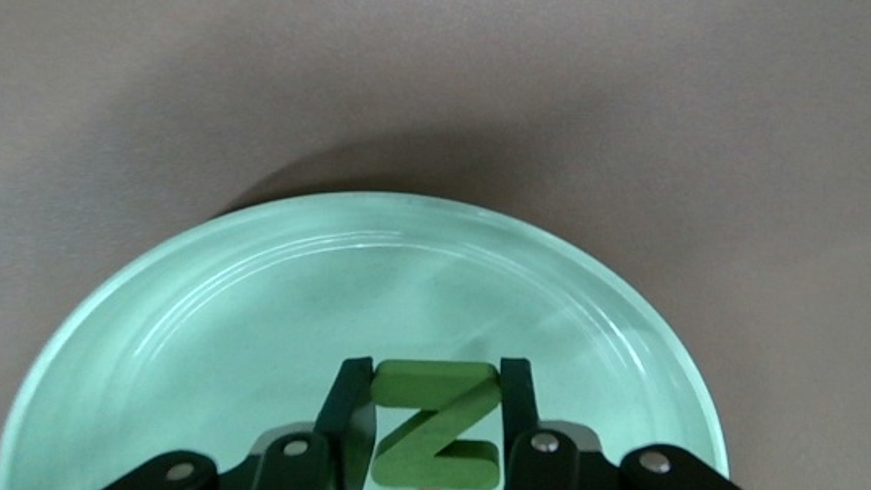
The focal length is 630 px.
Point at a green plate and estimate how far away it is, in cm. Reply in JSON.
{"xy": [214, 343], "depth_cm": 17.9}
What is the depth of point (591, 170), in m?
0.176
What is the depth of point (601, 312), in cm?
17.5
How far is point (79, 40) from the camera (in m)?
0.162
